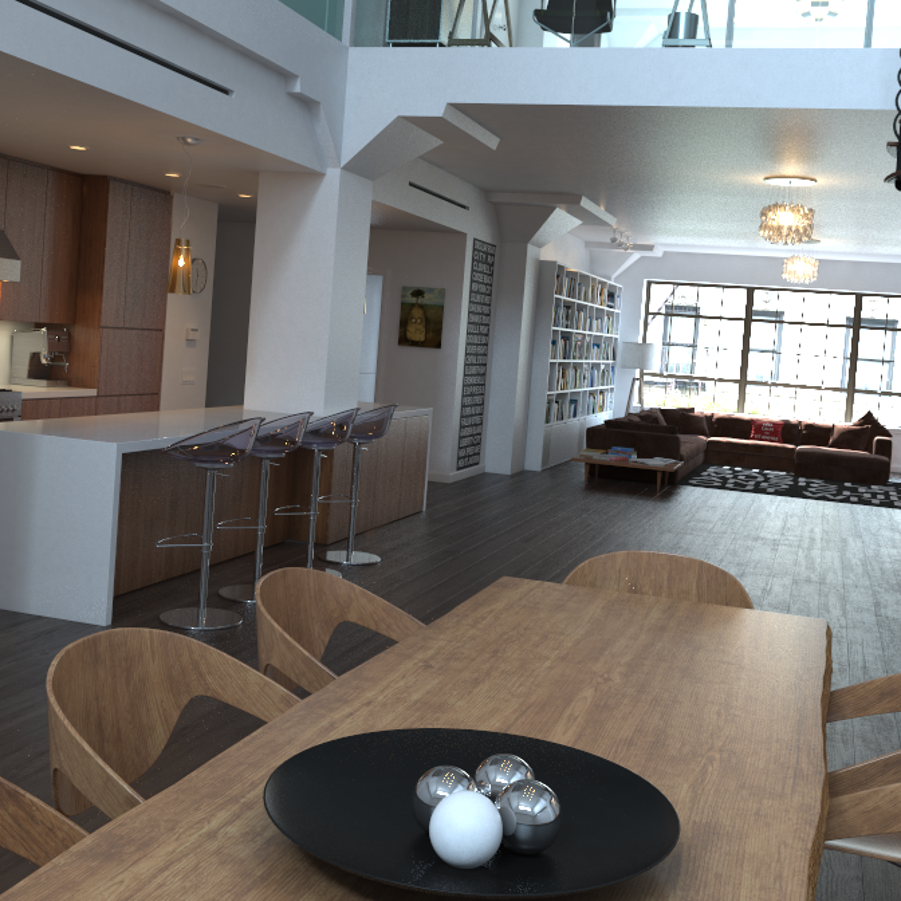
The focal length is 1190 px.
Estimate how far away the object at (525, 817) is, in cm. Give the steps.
Edges: (529, 779), (529, 854)
True size ≈ 10.6 cm
Apparent size = 854 − 779 = 75 px
Distance from the camera = focal length × true size / apparent size = 1190 × 10.6 / 75 = 168.2 cm
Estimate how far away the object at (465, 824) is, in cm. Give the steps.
Edges: (465, 789), (465, 869)
True size ≈ 10.9 cm
Apparent size = 869 − 789 = 80 px
Distance from the camera = focal length × true size / apparent size = 1190 × 10.9 / 80 = 162.1 cm
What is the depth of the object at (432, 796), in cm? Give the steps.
Edges: (417, 820), (469, 774)
True size ≈ 10.0 cm
Apparent size = √((469 − 417)² + (820 − 774)²) = 69 px
Distance from the camera = focal length × true size / apparent size = 1190 × 10.0 / 69 = 172.5 cm
